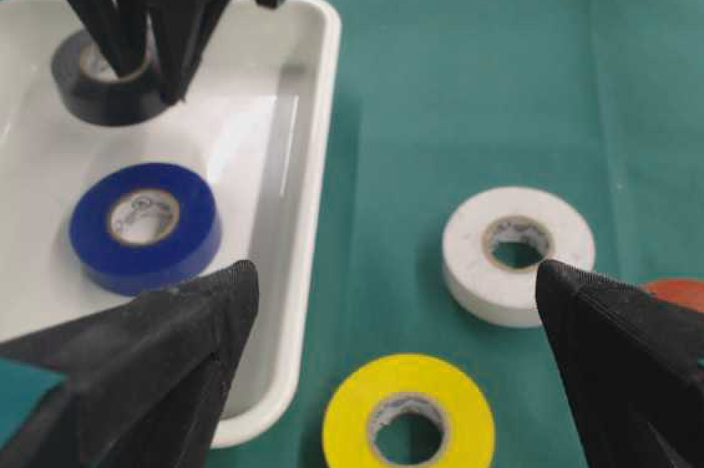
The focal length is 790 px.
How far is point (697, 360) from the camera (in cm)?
10.2
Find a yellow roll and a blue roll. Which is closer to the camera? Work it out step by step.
Yellow roll: pixel (400, 383), depth ≈ 35.9 cm
Blue roll: pixel (145, 227), depth ≈ 42.8 cm
Compare the depths: 35.9 < 42.8
Closer: yellow roll
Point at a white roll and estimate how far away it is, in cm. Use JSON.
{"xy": [511, 214], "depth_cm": 41.6}
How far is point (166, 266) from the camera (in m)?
0.396
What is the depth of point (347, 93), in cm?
49.9
